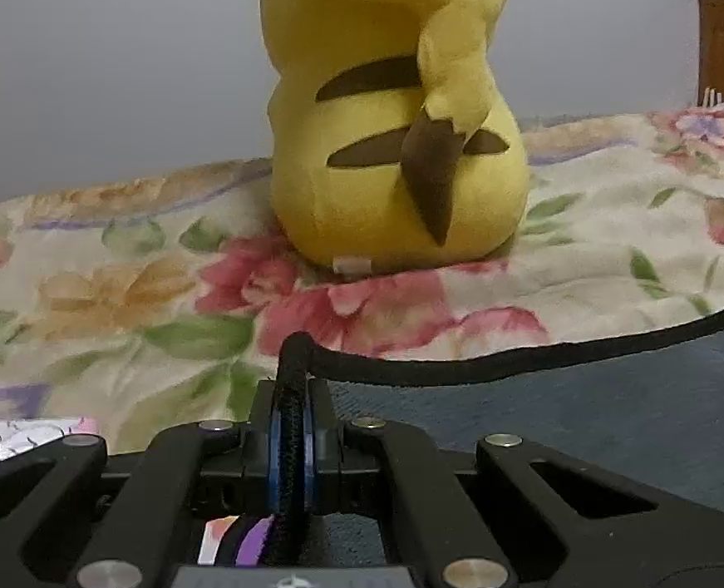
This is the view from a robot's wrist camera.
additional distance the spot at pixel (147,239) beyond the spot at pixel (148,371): 0.6 feet
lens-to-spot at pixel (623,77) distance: 5.1 feet
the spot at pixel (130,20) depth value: 4.0 feet
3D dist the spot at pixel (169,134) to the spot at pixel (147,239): 2.9 feet
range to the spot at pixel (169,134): 4.5 feet
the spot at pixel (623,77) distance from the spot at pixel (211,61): 3.7 feet
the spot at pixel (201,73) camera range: 4.3 feet
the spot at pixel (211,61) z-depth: 4.3 feet
